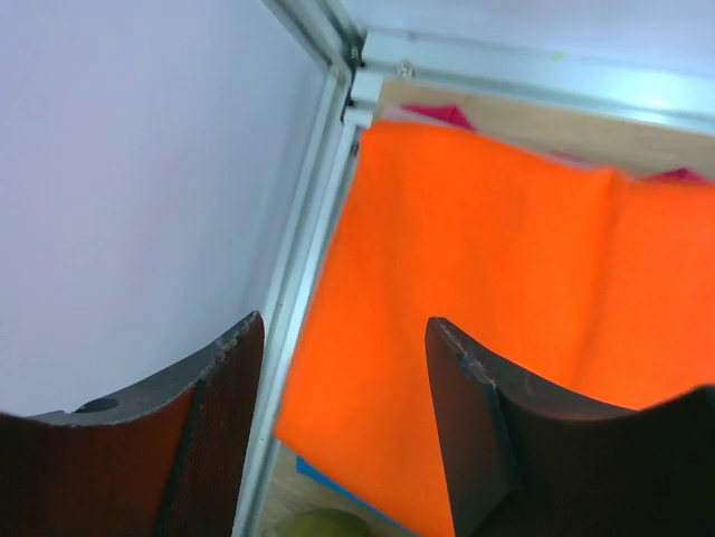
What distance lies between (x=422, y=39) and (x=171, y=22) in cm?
17.6

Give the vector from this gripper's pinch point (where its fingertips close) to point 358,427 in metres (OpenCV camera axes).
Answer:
(0.003, 0.063, 0.077)

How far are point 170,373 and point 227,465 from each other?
0.027 meters

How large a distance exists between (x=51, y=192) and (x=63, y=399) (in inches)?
4.06

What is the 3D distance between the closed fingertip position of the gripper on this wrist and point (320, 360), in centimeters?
9.7

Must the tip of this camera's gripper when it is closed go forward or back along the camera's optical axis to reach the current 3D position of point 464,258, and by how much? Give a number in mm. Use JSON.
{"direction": "forward", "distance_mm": 79}

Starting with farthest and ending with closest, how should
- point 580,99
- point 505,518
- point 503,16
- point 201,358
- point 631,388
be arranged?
point 580,99
point 503,16
point 631,388
point 201,358
point 505,518

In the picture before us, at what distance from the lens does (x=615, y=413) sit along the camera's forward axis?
0.209 ft

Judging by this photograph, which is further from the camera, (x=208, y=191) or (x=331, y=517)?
(x=331, y=517)

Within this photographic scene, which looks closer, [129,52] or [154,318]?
[129,52]

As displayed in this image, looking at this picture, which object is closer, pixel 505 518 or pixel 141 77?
pixel 505 518

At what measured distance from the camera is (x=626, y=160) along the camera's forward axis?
25.5 cm

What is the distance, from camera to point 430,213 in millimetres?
232

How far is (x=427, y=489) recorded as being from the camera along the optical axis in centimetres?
21.8

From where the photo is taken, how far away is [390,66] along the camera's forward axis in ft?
1.048

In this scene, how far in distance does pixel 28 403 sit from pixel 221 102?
179 millimetres

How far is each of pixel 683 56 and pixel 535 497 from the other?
0.903ft

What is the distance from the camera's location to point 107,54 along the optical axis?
0.178m

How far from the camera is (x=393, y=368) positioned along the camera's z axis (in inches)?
8.93

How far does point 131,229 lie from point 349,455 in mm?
160

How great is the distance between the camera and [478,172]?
9.20 inches

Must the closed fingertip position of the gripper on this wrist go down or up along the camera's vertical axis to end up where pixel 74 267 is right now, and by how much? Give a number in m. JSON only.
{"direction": "up", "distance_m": 0.020}

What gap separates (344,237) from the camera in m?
0.244

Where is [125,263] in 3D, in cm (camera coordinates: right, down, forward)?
(-11.8, -0.4, 22.1)

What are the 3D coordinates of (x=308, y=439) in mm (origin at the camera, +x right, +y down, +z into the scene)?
(-27, 91, 236)

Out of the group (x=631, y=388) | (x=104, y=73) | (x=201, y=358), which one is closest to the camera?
(x=201, y=358)

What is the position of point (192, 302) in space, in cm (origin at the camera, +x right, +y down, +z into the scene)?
(-10.7, 2.0, 28.2)
